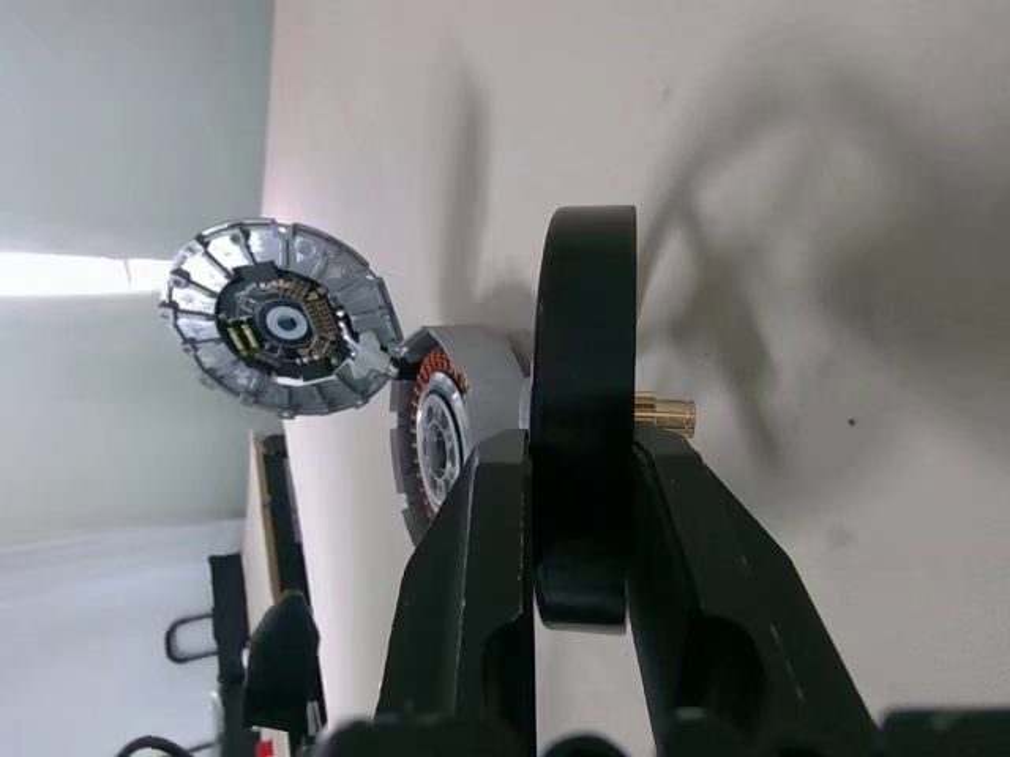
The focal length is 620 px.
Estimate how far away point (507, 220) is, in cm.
23.0
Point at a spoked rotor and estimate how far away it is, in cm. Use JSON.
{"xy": [584, 458], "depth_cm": 8.6}
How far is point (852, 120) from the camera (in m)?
0.111
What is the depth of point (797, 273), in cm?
12.2
